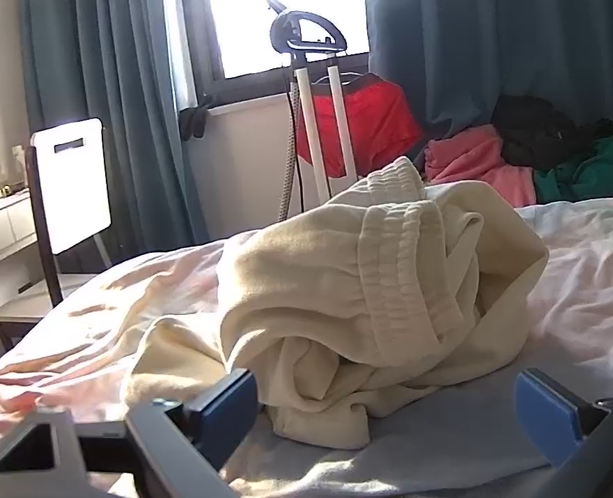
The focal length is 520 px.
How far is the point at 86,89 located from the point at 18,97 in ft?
1.18

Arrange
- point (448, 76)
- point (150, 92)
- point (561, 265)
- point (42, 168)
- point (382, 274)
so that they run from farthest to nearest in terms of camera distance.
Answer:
point (150, 92), point (448, 76), point (42, 168), point (561, 265), point (382, 274)

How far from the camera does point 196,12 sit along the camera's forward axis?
1.93 m

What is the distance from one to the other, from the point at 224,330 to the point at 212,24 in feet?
6.05

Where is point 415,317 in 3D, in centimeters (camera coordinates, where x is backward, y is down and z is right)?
(-33.0, 4.5, 7.0)

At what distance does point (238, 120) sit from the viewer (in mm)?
1945

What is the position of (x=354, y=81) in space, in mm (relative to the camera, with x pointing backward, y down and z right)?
(-1464, -491, 132)

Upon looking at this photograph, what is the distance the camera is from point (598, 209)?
693 mm

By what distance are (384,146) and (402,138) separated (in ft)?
0.19

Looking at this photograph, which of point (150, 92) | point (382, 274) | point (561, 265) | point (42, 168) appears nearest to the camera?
point (382, 274)

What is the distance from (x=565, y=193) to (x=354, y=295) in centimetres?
108.5

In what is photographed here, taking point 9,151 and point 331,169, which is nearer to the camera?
point 331,169

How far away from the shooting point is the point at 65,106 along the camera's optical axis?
6.511ft

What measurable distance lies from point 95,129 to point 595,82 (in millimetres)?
1663

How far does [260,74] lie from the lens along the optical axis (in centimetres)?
191.8

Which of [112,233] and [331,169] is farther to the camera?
[112,233]

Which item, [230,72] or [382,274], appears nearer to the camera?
[382,274]

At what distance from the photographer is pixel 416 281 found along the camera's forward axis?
325 millimetres

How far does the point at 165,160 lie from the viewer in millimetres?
1964

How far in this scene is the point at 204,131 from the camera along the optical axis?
1.99m

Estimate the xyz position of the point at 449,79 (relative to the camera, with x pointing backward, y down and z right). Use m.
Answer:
(-1.595, -0.562, 0.457)

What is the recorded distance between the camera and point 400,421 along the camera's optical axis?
388mm

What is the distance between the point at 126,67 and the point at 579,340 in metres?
1.91
